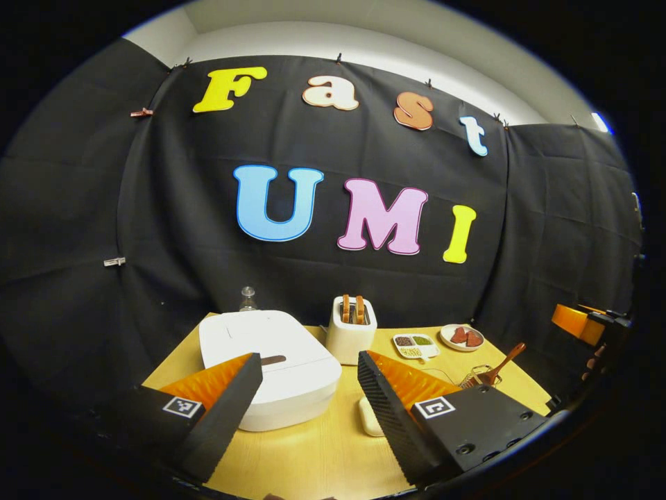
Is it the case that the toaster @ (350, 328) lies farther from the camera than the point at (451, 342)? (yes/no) no
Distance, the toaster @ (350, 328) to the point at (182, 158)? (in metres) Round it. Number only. 0.91
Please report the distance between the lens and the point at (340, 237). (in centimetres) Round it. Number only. 83
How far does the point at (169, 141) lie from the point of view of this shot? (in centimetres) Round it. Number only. 60
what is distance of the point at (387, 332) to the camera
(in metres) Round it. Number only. 0.78
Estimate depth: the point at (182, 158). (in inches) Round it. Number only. 26
